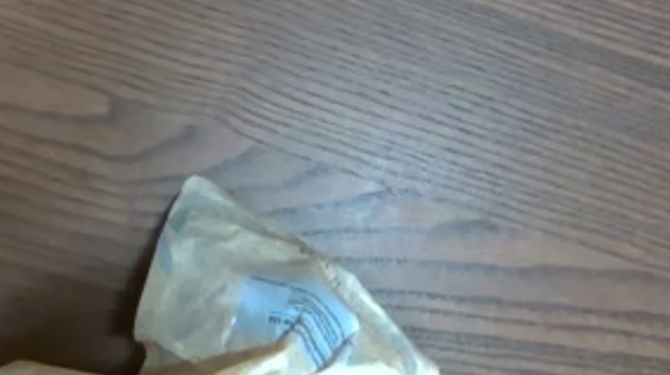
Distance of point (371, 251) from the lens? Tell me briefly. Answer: Point (371, 251) lies at roughly 14.2 inches from the camera.
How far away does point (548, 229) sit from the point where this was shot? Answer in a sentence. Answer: The distance from the camera to point (548, 229) comes out to 15.0 inches.
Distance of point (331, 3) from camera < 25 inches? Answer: yes
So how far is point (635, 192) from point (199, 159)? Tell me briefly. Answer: The distance of point (635, 192) from point (199, 159) is about 8.1 inches.
